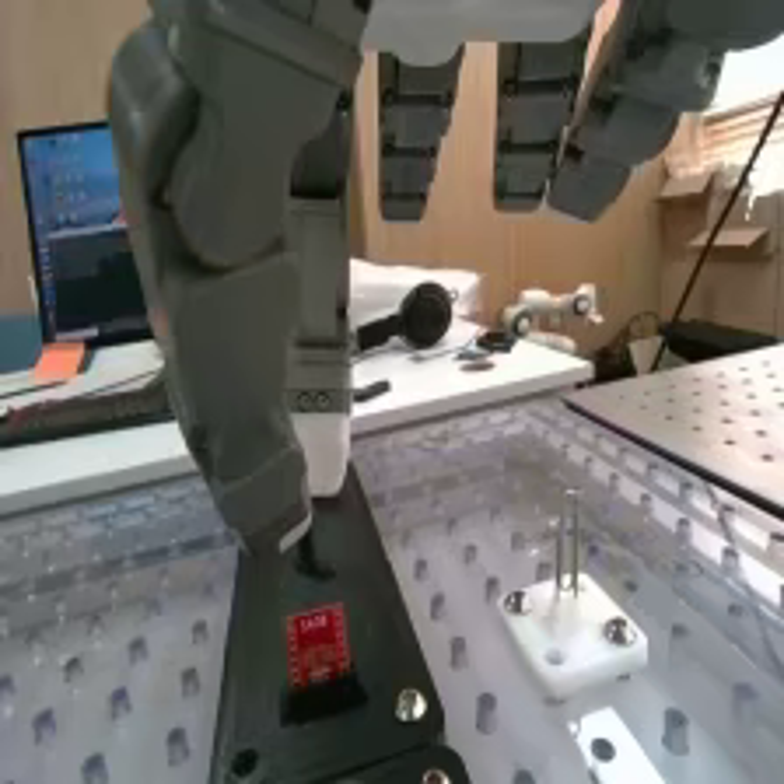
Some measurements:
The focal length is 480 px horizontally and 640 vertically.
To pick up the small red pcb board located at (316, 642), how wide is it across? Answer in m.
0.020 meters
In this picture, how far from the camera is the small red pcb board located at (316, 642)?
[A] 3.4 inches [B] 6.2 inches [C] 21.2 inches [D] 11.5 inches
B
